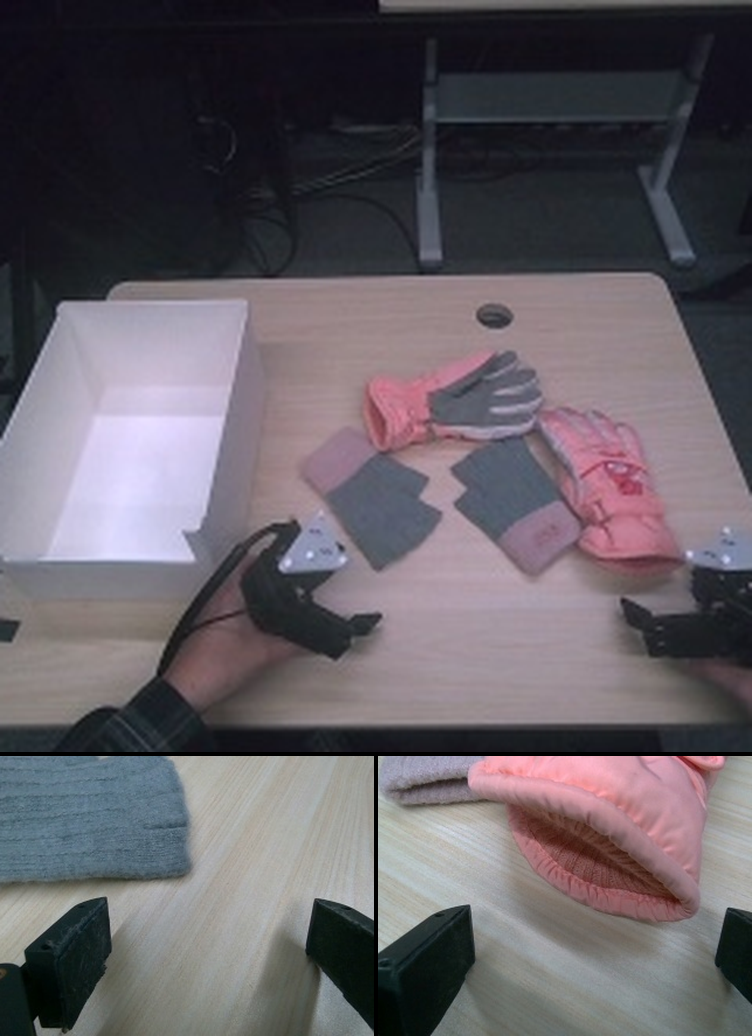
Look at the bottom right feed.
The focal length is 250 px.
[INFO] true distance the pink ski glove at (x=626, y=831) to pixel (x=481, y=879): 72 millimeters
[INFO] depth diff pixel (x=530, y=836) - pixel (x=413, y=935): 58 millimeters
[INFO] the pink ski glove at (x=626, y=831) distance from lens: 72 millimeters
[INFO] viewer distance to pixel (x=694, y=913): 87 millimeters
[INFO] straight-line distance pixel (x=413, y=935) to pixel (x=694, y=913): 86 millimeters
